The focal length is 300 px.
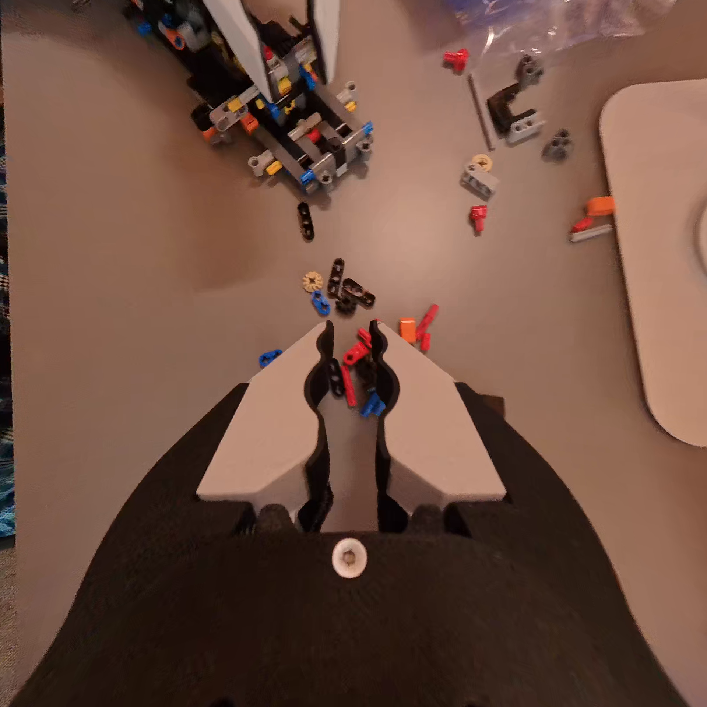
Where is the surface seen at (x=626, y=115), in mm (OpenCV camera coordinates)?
(175, -153, 191)

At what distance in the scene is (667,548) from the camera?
0.165 m

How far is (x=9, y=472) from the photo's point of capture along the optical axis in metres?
0.219

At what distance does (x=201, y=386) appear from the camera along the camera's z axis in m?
0.181

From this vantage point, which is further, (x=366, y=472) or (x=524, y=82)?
(x=524, y=82)

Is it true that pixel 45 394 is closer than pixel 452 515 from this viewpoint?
No

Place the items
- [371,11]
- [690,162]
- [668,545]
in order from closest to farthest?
1. [668,545]
2. [690,162]
3. [371,11]

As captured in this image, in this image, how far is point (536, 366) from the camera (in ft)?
0.585

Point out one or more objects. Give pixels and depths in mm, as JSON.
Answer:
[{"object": "pale rounded board", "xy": [658, 249], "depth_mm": 181}, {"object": "blue connector", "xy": [372, 405], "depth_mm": 172}, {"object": "assembly", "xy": [306, 133], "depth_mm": 183}, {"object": "blue link", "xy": [320, 303], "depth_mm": 183}]

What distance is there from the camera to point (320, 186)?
19.4 cm

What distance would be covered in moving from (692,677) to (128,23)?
0.529 m

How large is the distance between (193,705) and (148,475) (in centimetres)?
4.3

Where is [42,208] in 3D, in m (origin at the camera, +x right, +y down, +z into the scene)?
(-0.204, -0.095, 0.195)

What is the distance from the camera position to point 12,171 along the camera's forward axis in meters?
0.198

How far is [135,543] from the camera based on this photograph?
0.179 ft

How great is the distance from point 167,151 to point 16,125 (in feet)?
0.350

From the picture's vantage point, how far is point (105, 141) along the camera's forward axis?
0.199 m

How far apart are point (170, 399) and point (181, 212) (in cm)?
12.1
